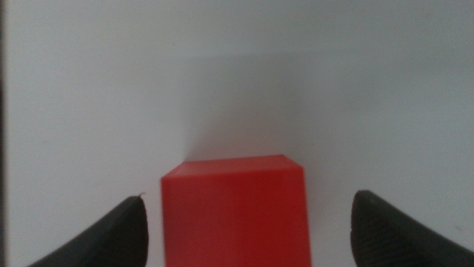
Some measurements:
**Question:** distance from camera to the cube? Roughly is fine.
**Answer:** The cube has a depth from the camera of 0.12m.

